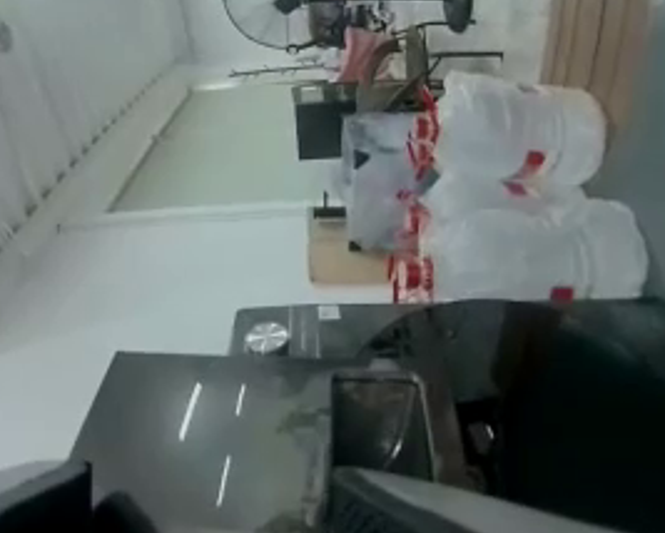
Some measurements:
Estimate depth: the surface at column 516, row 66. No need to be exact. 1.73 metres
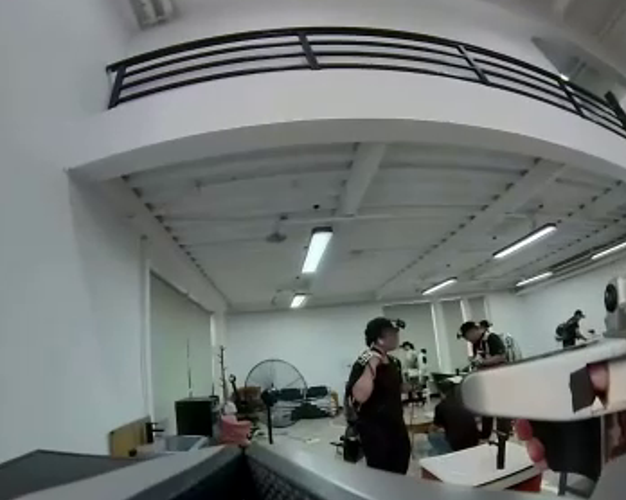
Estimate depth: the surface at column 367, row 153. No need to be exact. 2.03 metres
